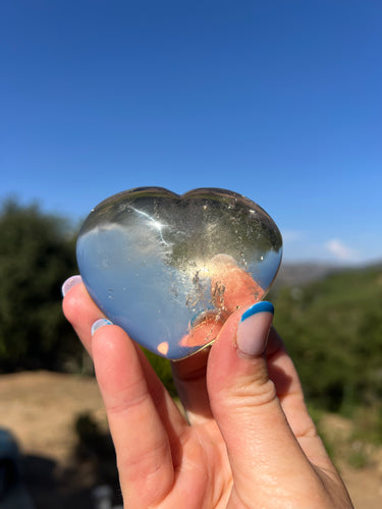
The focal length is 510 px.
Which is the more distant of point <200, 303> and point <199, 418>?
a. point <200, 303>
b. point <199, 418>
b
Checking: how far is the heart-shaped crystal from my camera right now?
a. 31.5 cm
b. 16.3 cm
b
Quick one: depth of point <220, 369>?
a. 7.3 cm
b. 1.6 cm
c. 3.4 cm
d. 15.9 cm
d
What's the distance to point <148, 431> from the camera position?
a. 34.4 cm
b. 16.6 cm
b
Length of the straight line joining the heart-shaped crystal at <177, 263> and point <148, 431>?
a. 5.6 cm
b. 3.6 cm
a
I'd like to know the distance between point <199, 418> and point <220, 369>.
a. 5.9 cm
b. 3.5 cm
a
